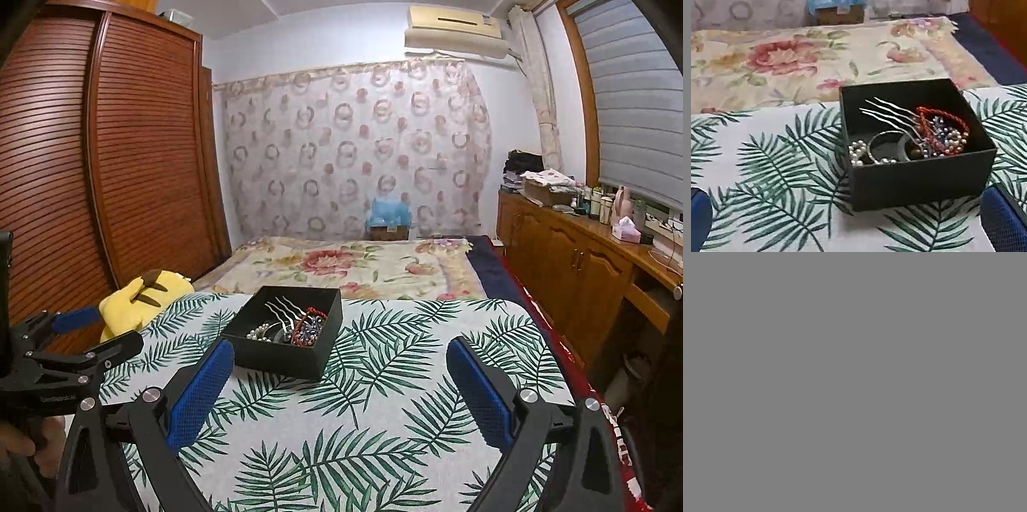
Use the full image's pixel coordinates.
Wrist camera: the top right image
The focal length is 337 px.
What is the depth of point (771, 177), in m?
0.32
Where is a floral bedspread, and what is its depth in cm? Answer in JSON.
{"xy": [804, 56], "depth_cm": 124.1}
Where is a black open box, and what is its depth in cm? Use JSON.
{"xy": [918, 181], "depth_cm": 27.1}
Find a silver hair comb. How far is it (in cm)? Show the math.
Position in the image: (886, 112)
Endpoints: (866, 102), (917, 127)
Size in the image = √((917 - 866)² + (127 - 102)²) = 57 px
Physical size ≈ 6.2 cm
Distance = focal length · physical size / size in the image = 337 · 6.2 / 57 = 36.7 cm
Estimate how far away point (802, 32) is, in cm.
144.5
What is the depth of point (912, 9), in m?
2.23
